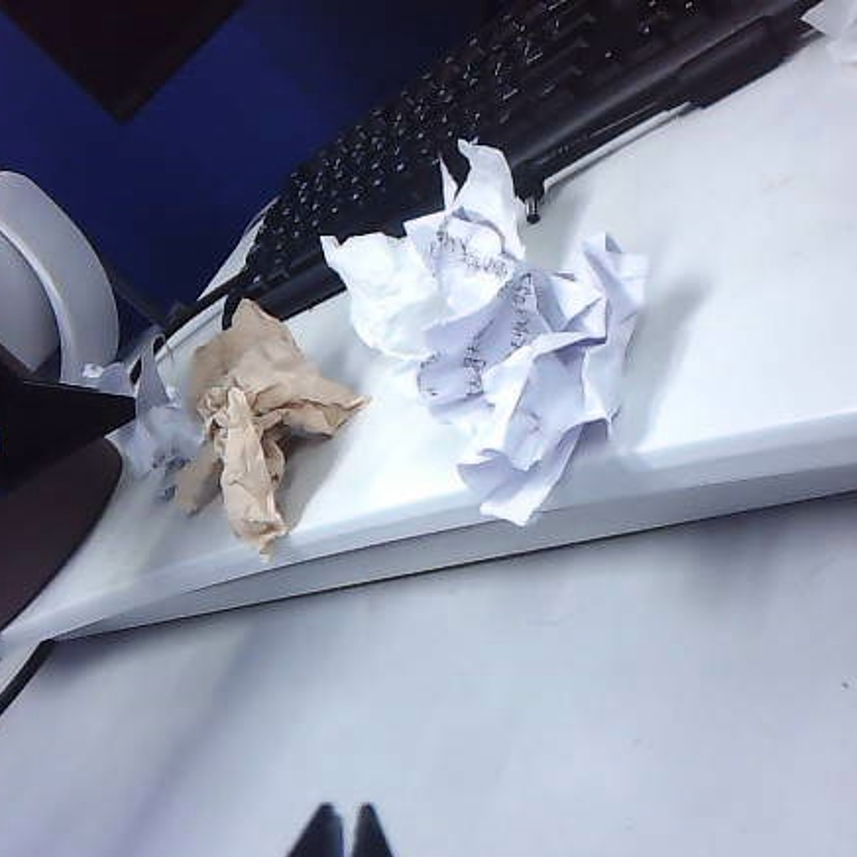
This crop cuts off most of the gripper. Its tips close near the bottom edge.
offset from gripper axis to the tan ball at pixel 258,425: Left 63 millimetres, then down 88 millimetres
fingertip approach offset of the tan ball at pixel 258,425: 246 millimetres
